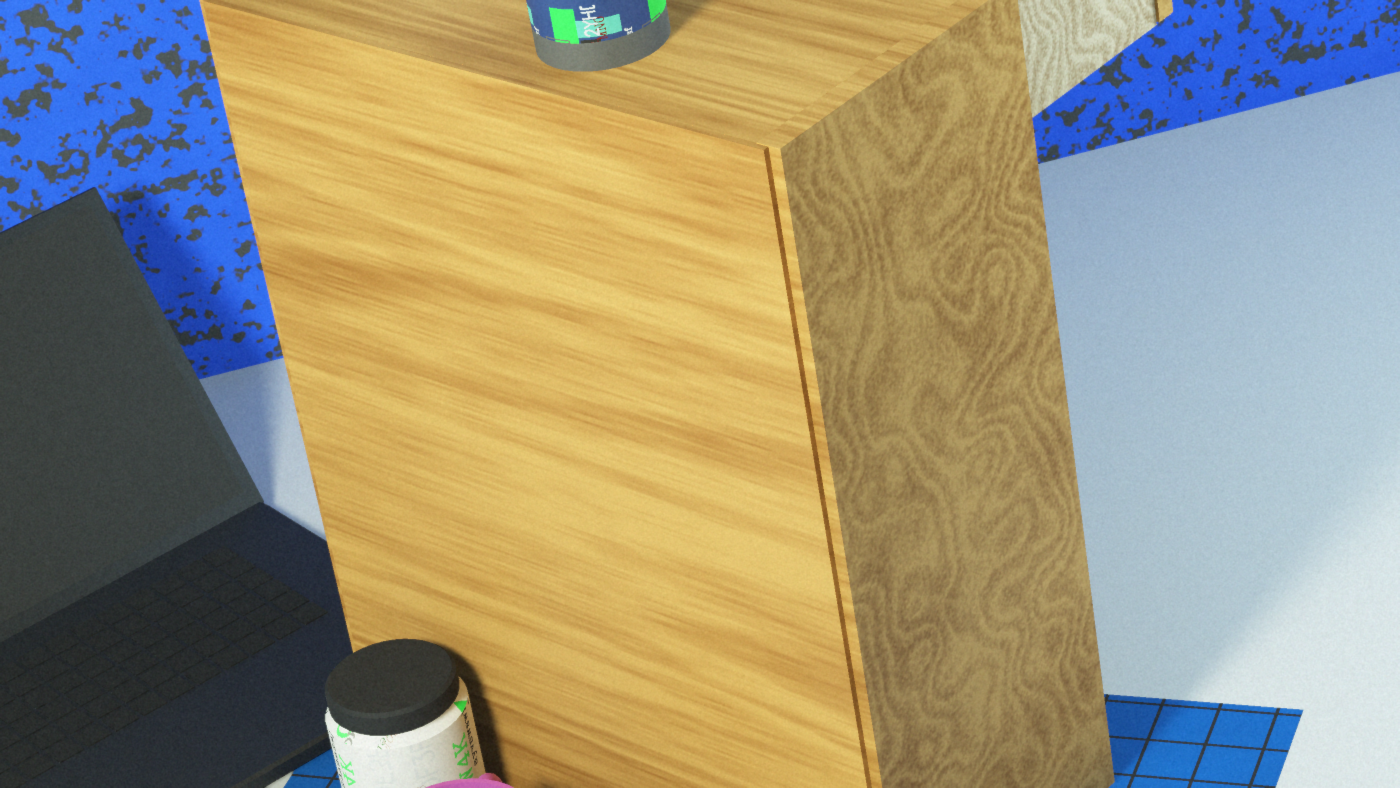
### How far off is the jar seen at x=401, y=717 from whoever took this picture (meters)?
2.21 metres.

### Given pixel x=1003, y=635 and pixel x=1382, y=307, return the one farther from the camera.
Pixel x=1382, y=307.

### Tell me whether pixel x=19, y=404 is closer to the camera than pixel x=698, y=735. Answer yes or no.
No.

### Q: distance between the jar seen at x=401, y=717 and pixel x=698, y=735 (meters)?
0.16 metres.

